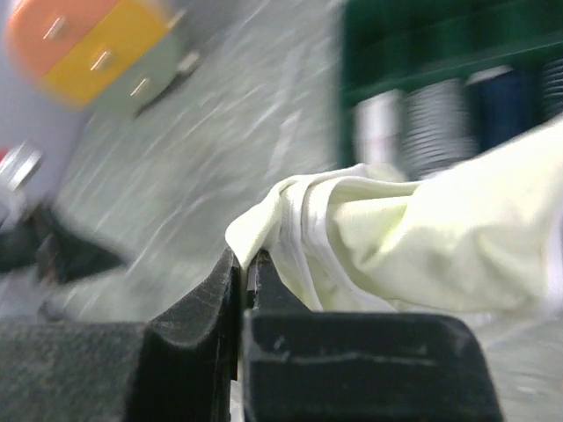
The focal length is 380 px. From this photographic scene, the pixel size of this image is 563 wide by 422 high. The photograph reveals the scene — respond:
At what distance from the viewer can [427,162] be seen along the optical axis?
374 millimetres

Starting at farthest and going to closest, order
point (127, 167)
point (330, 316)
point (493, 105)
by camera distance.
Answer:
point (127, 167) → point (493, 105) → point (330, 316)

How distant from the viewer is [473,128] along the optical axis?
36.6cm

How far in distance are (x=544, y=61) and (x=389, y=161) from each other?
0.156m

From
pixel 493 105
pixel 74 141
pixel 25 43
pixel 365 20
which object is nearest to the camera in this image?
pixel 493 105

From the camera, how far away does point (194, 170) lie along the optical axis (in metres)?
0.603

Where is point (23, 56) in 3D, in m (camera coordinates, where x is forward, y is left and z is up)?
(0.529, 0.372, 0.222)

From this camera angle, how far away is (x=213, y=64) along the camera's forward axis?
64.4 centimetres

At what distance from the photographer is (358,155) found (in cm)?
40.9

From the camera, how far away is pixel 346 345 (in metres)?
0.033

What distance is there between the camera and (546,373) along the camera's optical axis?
335mm

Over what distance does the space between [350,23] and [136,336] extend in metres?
0.472

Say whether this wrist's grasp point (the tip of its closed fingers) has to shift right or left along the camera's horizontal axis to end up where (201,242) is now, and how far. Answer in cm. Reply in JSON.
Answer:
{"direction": "left", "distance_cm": 10.7}

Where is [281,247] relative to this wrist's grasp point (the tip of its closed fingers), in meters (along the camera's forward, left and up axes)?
(0.002, -0.011, 0.004)

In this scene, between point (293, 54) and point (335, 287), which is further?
point (293, 54)

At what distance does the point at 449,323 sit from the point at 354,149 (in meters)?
0.388

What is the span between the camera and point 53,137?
75.8cm

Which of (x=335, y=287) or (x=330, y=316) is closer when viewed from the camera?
(x=330, y=316)

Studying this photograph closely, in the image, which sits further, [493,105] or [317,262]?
[493,105]

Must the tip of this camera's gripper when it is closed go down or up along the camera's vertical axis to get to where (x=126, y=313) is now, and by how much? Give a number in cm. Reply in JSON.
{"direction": "down", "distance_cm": 14.5}

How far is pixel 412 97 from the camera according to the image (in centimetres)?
39.9

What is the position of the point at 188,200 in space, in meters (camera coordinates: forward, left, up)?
(0.593, 0.146, 0.016)

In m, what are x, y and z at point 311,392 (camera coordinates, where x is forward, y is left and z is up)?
(0.030, -0.002, -0.014)

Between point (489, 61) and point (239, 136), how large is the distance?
1.101 feet

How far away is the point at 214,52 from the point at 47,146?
1.315ft

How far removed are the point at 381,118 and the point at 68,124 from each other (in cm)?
66.5

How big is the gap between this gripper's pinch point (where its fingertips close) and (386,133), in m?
0.302
